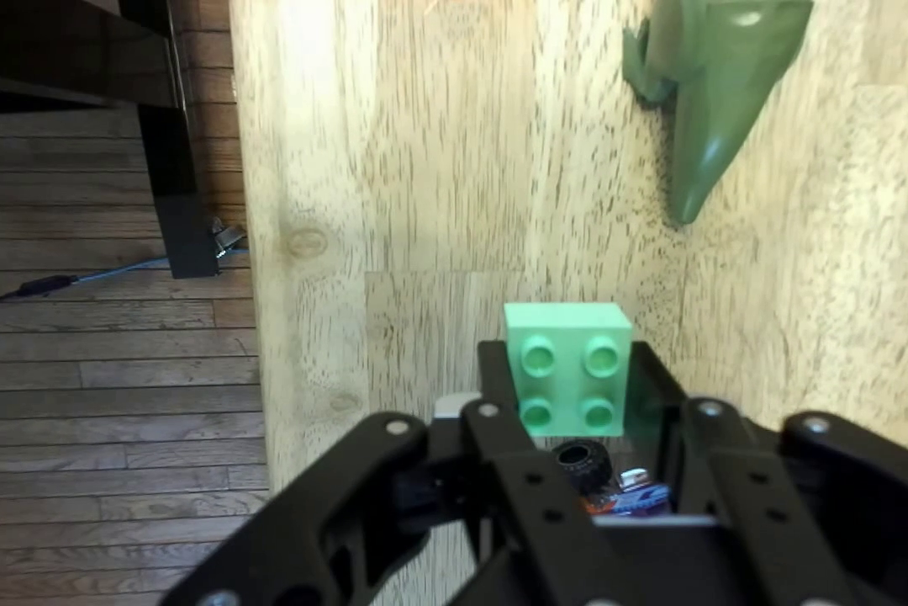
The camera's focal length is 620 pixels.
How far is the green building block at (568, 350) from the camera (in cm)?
16.7
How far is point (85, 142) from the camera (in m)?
1.089
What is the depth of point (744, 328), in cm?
26.6
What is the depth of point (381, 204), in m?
0.239
